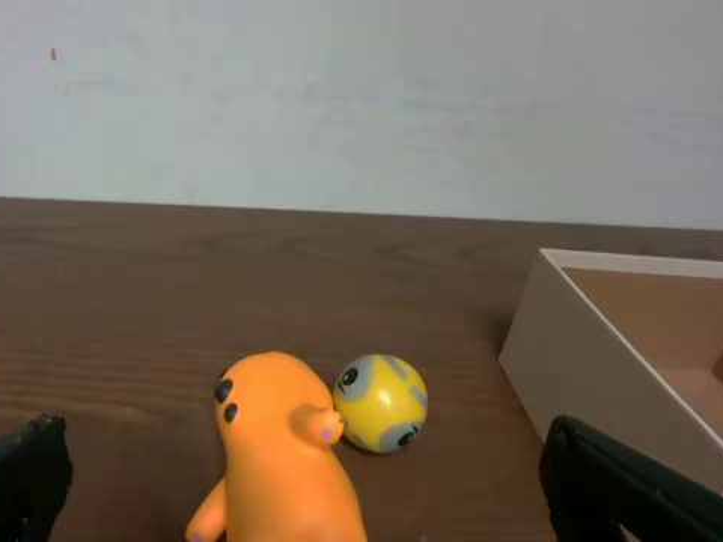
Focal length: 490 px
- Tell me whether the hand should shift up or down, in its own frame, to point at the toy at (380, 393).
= down
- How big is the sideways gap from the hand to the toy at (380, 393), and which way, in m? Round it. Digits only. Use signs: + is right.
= 0.05
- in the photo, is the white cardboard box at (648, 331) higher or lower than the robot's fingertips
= higher
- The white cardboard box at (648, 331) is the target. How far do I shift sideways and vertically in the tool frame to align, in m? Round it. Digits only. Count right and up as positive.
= (0.28, -0.14)
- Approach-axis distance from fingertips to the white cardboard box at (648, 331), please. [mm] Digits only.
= 257
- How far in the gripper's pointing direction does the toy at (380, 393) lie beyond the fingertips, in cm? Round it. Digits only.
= 16
